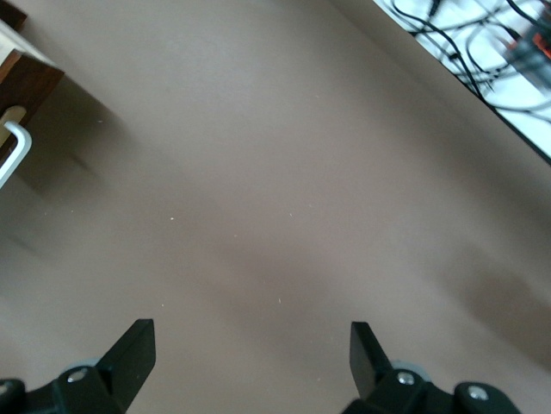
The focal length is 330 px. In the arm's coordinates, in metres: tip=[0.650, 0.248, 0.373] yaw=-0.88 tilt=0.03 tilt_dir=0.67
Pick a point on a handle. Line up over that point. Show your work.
Handle: at (20, 133)
Where the gripper would land: (268, 226)
Error right in the picture ~ -0.284 m
Error up in the picture ~ 0.132 m
Picture right, in the arm's axes = (cos(yaw), sin(yaw)) = (cos(-0.88), sin(-0.88)) = (0.637, -0.771)
Picture up, in the arm's axes = (-sin(yaw), cos(yaw)) = (0.771, 0.637)
Move = error right * picture right + error up * picture up = -0.284 * (0.637, -0.771) + 0.132 * (0.771, 0.637) = (-0.079, 0.303) m
Target = tip + move = (0.650, 0.248) + (-0.079, 0.303) = (0.571, 0.551) m
Length of the move = sqrt((-0.079)**2 + 0.303**2) = 0.313 m
Lined up before moving (within 0.02 m)? 0.313 >= 0.02, so no
